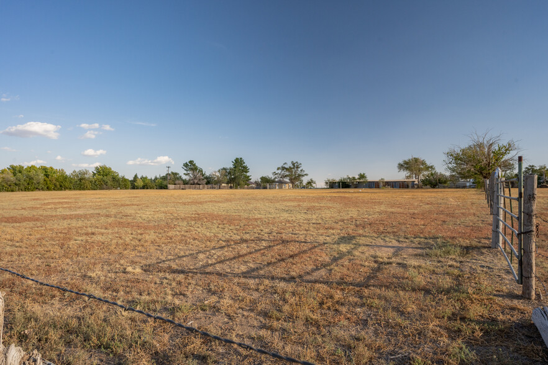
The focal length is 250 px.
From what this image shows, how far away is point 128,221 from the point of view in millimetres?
13820

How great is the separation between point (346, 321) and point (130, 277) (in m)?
4.68

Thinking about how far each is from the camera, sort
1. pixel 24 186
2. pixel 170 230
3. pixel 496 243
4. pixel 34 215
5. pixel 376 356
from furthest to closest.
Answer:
pixel 24 186 > pixel 34 215 > pixel 170 230 > pixel 496 243 > pixel 376 356

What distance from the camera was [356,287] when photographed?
4.91m

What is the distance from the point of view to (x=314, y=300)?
431cm

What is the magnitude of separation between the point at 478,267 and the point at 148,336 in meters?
6.95

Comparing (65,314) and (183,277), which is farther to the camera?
(183,277)

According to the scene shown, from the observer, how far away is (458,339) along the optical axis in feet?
10.3

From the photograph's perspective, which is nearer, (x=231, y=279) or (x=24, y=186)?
(x=231, y=279)

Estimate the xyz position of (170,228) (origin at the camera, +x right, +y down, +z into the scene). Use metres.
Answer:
(-4.86, 2.18, 11.73)

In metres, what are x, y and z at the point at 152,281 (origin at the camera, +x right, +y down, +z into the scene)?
(-2.61, 2.13, 5.36)

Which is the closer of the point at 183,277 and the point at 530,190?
the point at 530,190

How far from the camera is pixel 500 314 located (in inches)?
146

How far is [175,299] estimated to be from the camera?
14.8 ft

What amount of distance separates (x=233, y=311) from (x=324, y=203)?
2217 cm

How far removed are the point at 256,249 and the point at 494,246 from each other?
23.4 ft

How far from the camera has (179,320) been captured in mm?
3752

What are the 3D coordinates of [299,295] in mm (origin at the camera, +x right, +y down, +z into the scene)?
(457, 2058, 4527)

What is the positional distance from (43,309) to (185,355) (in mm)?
2925

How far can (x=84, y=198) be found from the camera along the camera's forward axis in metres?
35.3

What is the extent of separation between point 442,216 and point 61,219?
22.6 m

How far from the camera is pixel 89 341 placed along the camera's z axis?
10.8ft

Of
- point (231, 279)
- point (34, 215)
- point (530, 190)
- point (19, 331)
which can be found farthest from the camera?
point (34, 215)
